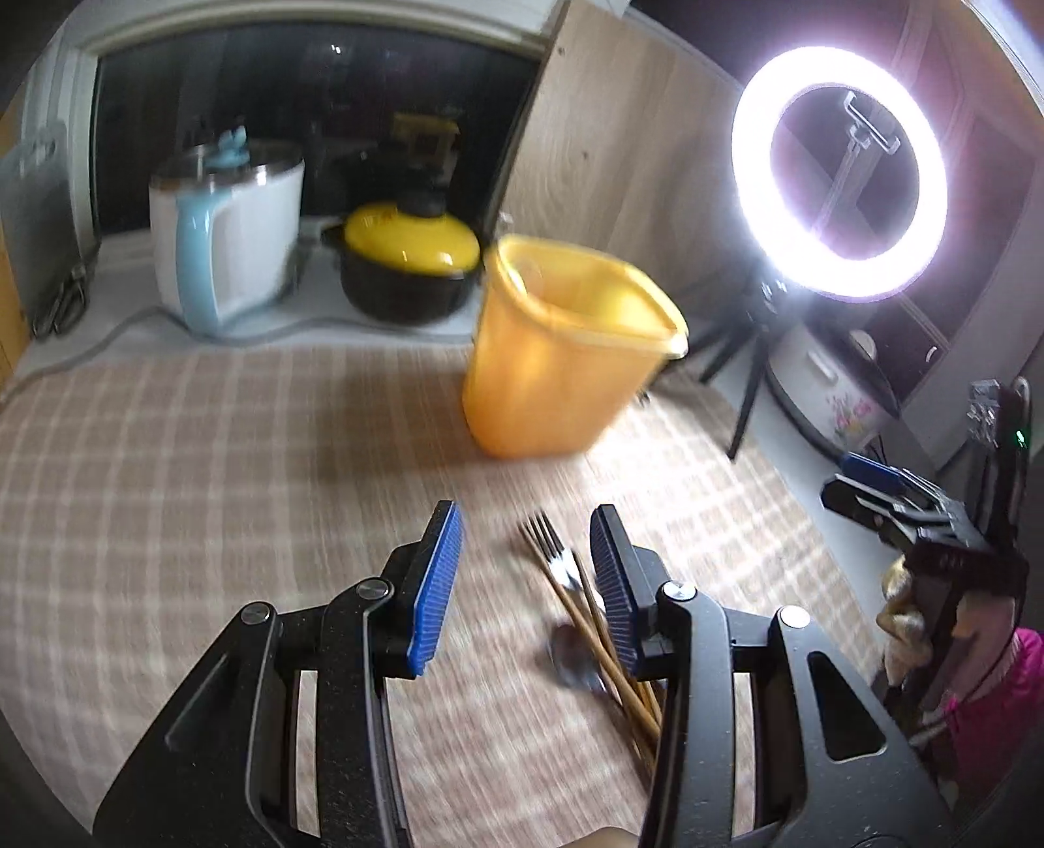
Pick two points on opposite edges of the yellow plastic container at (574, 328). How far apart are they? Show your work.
Physical size ≈ 17.3 cm
Opposite edges: (561, 453), (595, 251)
Size in pixels = sqrt((595 - 561)^2 + (453 - 251)^2) = 205 px
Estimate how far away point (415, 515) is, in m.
0.261
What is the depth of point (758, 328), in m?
0.380
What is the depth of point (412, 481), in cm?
28.0
